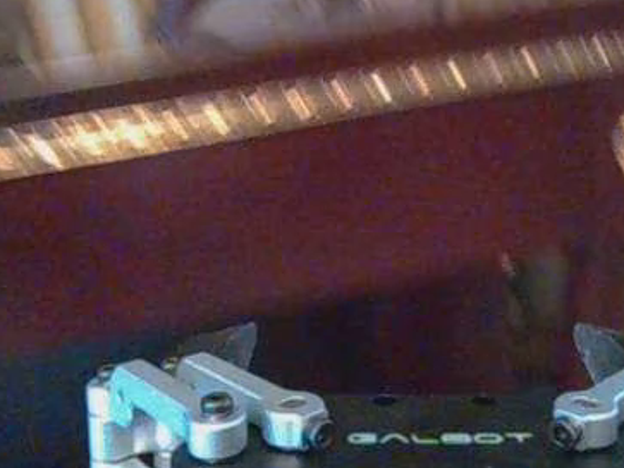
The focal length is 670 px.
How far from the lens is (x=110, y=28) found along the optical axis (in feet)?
7.69

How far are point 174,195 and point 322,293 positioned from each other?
101 millimetres

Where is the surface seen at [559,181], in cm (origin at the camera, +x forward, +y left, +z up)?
(38.7, -14.8, 3.1)

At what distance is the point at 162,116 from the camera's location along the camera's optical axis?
0.35 metres

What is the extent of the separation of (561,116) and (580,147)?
0.078 feet

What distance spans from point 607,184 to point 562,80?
74 mm

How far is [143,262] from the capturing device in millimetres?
379

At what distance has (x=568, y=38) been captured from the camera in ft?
1.16

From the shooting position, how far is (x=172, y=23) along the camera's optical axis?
1.86 m

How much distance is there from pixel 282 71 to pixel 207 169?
6.6 centimetres

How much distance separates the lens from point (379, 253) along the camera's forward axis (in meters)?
0.39

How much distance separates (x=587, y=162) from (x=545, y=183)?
0.03 metres

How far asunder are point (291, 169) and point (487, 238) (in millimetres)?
125

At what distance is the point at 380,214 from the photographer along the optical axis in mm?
383

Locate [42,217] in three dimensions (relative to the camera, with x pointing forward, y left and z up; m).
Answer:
(0.367, 0.140, 0.009)

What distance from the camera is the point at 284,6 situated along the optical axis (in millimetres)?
1624

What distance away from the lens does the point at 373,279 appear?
397 millimetres

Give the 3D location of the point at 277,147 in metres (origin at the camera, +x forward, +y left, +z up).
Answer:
(0.364, 0.018, 0.047)
